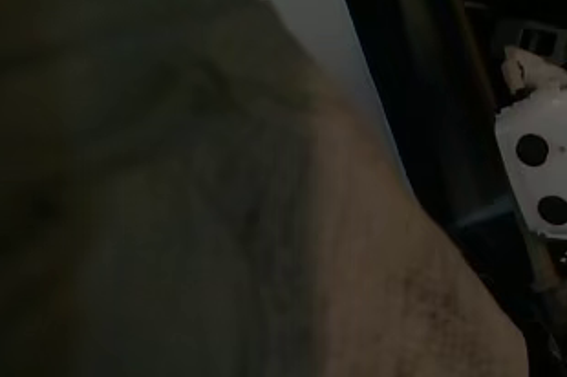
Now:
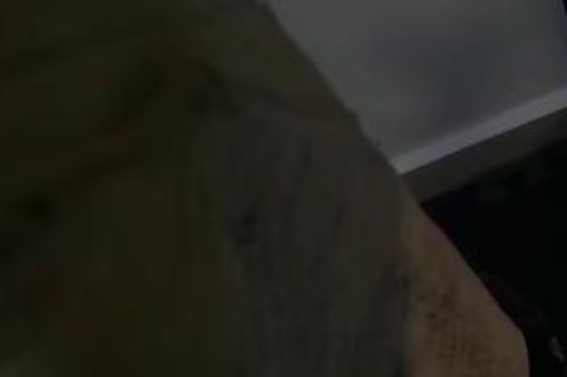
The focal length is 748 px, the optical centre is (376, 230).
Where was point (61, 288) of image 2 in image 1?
on the gripper
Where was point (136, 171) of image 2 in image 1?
on the gripper
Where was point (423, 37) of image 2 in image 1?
hidden
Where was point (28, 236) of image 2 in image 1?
on the gripper
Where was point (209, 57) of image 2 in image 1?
on the gripper
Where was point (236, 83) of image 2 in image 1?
on the gripper
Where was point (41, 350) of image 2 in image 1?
on the gripper
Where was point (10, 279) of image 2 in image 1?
on the gripper
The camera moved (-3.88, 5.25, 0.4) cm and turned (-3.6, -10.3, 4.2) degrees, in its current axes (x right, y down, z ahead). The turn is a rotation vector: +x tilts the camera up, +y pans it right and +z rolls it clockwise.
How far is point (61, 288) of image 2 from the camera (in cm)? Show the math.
Same point in image 1: it moves with the camera, so can't triangulate
Depth by eye ≈ 5.9 cm
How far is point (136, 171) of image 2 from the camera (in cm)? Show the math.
Same point in image 1: it moves with the camera, so can't triangulate
Depth by eye ≈ 6.5 cm
